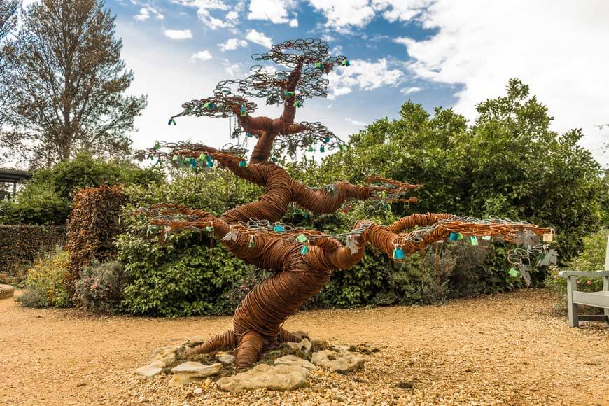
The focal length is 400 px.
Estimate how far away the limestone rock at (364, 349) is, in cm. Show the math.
Edge pixels: (348, 349), (379, 349)
Real span: about 29.6 cm
Span in pixels = 379 - 348 = 31 px
Depth = focal length * real span / span in pixels = 400 * 29.6 / 31 = 381.9 cm
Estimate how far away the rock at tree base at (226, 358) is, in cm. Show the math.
Edge pixels: (214, 356), (234, 360)
Real span: about 16.0 cm
Span in pixels = sqrt((234 - 214)^2 + (360 - 356)^2) = 20 px
Depth = focal length * real span / span in pixels = 400 * 16.0 / 20 = 320.0 cm
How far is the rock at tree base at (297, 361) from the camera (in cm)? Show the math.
Edge pixels: (274, 360), (315, 367)
Real span: about 31.5 cm
Span in pixels = sqrt((315 - 274)^2 + (367 - 360)^2) = 42 px
Depth = focal length * real span / span in pixels = 400 * 31.5 / 42 = 300.0 cm
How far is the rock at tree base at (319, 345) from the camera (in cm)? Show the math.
Edge pixels: (311, 345), (329, 345)
Real span: about 16.2 cm
Span in pixels = 329 - 311 = 18 px
Depth = focal length * real span / span in pixels = 400 * 16.2 / 18 = 360.0 cm
